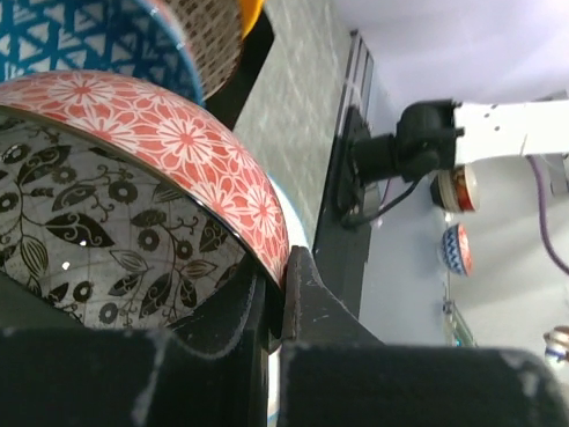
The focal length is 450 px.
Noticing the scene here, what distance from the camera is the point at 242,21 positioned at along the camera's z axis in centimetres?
23.5

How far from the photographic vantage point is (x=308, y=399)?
0.031m

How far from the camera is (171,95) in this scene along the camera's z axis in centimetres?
12.3

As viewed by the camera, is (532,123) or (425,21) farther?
(425,21)

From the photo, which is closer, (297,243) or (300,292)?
(300,292)

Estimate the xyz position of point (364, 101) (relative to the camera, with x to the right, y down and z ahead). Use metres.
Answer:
(0.134, -0.186, 0.741)

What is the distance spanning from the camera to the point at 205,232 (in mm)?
177

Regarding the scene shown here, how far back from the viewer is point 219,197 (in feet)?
0.353

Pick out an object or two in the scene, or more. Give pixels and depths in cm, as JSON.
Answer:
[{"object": "small glazed bowl", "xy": [142, 186], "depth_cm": 17.8}]

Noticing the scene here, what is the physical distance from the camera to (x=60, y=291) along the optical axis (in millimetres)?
191

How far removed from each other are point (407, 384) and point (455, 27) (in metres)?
0.833

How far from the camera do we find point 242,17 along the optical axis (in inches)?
9.22

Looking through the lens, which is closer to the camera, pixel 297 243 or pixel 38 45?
pixel 38 45

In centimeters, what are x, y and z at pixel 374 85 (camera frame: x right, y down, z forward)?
(16.2, -23.2, 80.5)

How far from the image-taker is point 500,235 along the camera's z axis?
127.3 cm

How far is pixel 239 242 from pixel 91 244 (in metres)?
0.105

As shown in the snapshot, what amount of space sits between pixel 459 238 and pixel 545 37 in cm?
41.2

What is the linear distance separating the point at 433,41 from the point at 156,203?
732 mm
